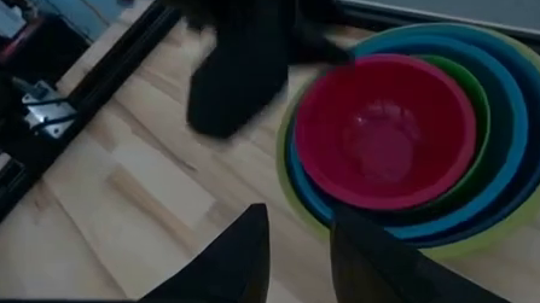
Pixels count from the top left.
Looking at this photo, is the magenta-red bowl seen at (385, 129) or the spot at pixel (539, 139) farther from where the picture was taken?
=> The magenta-red bowl seen at (385, 129)
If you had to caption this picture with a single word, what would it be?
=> Nested
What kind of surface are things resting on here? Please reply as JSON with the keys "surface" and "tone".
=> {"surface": "wood-look tabletop", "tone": "light brown"}
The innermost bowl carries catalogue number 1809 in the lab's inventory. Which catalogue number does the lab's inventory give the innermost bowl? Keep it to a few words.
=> Number 1809
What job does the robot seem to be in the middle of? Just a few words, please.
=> Handling or stacking nested bowls
